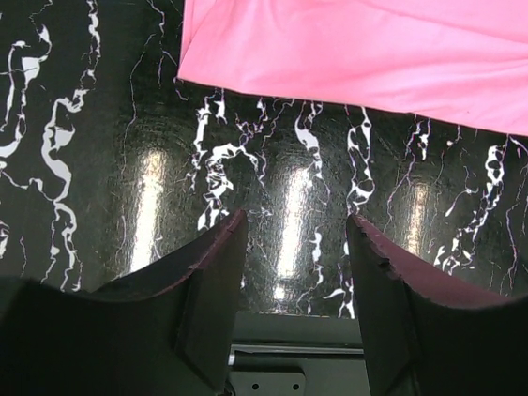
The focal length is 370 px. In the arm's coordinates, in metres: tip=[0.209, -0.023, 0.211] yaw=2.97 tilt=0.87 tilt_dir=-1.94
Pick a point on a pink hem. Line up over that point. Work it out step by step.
Pink hem: at (394, 49)
Going straight down, the gripper lands at: (250, 189)
Error right in the image ≈ 0.144 m
Error up in the image ≈ 0.142 m
Image right, in the arm's axes = (cos(yaw), sin(yaw)) = (cos(2.97), sin(2.97)) = (-0.985, 0.171)
Image up, in the arm's axes = (-sin(yaw), cos(yaw)) = (-0.171, -0.985)
Move = error right · image right + error up · image up = 0.144 · (-0.985, 0.171) + 0.142 · (-0.171, -0.985) = (-0.166, -0.115) m
New position = tip + move = (0.209, -0.023) + (-0.166, -0.115) = (0.043, -0.138) m
Length of the move = √((-0.166)² + (-0.115)²) = 0.202 m
Lined up already (within 0.02 m)? 0.202 ≥ 0.02, so no
